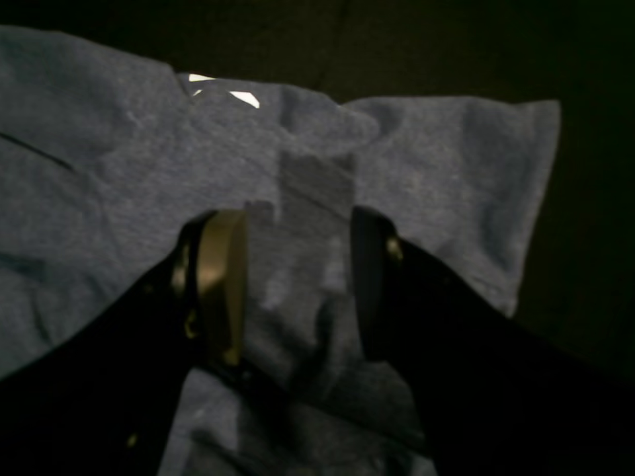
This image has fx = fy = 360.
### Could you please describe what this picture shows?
A dimly lit view shows two dark gripper fingers in front of a rumpled grey-blue cloth lying on a dark surface, with two small white pieces near the cloth's upper edge.

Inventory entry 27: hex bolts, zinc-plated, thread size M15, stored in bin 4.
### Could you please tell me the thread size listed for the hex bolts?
M15

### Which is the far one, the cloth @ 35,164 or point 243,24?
point 243,24

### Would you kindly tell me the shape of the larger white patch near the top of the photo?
It is roughly triangular.

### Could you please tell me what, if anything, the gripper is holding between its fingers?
Nothing visible between the fingers

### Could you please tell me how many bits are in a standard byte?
Eight bits

